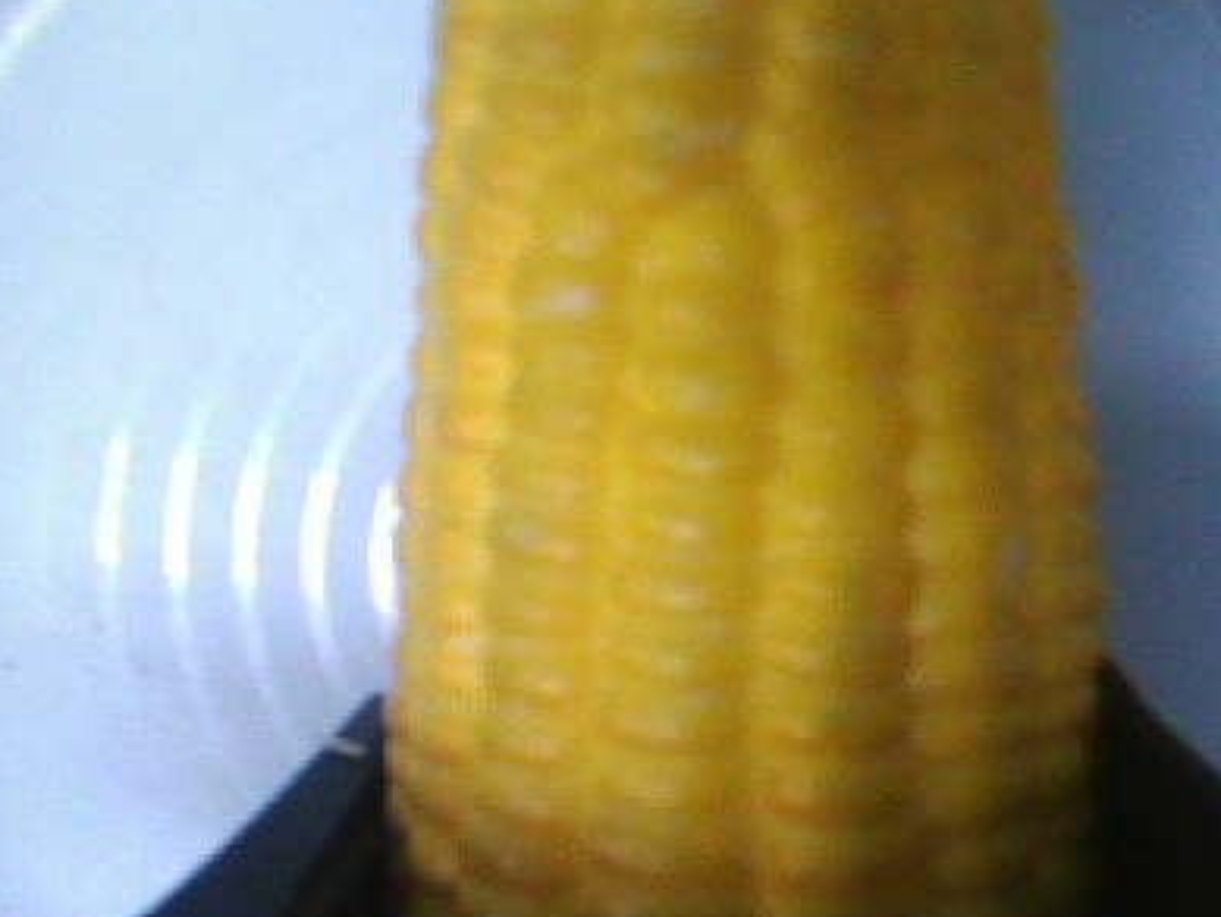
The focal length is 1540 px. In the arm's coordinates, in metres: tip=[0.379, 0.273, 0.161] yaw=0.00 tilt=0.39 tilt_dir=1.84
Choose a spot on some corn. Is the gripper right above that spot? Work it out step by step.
Corn: at (748, 639)
Spot straight below the gripper: (754, 799)
Offset right in the picture ≈ 0.002 m
Offset up in the picture ≈ 0.016 m
Picture right, in the arm's axes = (cos(yaw), sin(yaw)) = (cos(0.00), sin(0.00)) = (1.000, 0.000)
Picture up, in the arm's axes = (-sin(yaw), cos(yaw)) = (0.000, 1.000)
Move = offset right · picture right + offset up · picture up = 0.002 · (1.000, 0.000) + 0.016 · (0.000, 1.000) = (0.002, 0.016) m
Target = tip + move = (0.379, 0.273) + (0.002, 0.016) = (0.381, 0.289) m
Distance to move = √(0.002² + 0.016²) = 0.016 m
Lined up (within 0.02 m)? 0.016 < 0.02, so yes
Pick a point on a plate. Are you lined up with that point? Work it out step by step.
Plate: at (73, 32)
Spot straight below the gripper: (754, 799)
Offset right in the picture ≈ -0.066 m
Offset up in the picture ≈ 0.067 m
Picture right, in the arm's axes = (cos(yaw), sin(yaw)) = (cos(0.00), sin(0.00)) = (1.000, 0.000)
Picture up, in the arm's axes = (-sin(yaw), cos(yaw)) = (0.000, 1.000)
Move = offset right · picture right + offset up · picture up = -0.066 · (1.000, 0.000) + 0.067 · (0.000, 1.000) = (-0.066, 0.067) m
Target = tip + move = (0.379, 0.273) + (-0.066, 0.067) = (0.313, 0.340) m
Distance to move = √((-0.066)² + 0.067²) = 0.094 m
Lined up (within 0.02 m)? 0.094 ≥ 0.02, so no
